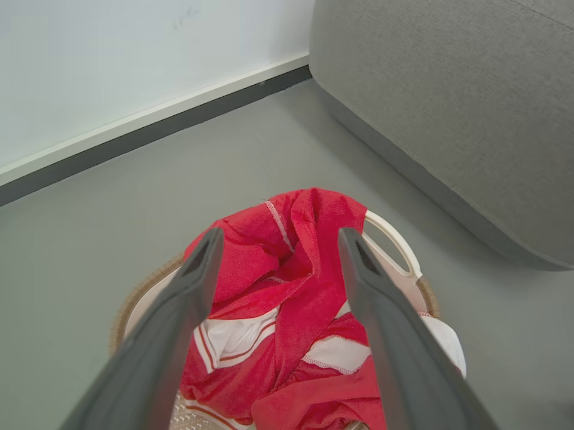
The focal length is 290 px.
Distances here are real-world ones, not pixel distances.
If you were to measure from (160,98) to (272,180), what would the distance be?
0.268m

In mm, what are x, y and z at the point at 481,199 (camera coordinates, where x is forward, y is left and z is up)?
(386, -260, 21)

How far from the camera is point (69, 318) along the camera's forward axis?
403mm

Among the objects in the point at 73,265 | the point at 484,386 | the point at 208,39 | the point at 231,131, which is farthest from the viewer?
the point at 231,131

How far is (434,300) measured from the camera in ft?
0.945

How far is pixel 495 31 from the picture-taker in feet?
0.999

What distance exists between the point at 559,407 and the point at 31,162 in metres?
0.884

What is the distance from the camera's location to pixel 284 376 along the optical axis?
0.320 m

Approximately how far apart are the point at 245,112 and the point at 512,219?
54.1 cm

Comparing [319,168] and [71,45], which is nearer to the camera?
[71,45]

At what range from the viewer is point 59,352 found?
37.8 cm

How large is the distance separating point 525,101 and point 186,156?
0.535 meters

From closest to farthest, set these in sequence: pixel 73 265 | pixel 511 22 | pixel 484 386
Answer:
1. pixel 511 22
2. pixel 484 386
3. pixel 73 265

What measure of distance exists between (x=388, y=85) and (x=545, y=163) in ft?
0.716

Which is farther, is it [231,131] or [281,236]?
[231,131]

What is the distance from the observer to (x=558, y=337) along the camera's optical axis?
1.320 feet

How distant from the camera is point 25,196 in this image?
515 millimetres

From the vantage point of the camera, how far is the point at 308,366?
33.1 cm

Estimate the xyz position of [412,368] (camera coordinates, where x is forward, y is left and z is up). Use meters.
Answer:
(0.065, -0.029, -0.036)

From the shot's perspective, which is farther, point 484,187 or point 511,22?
point 484,187

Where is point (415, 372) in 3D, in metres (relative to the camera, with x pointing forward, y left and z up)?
(0.064, -0.030, -0.036)

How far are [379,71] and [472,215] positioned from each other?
24.9 centimetres

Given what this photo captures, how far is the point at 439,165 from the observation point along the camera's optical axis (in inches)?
16.36
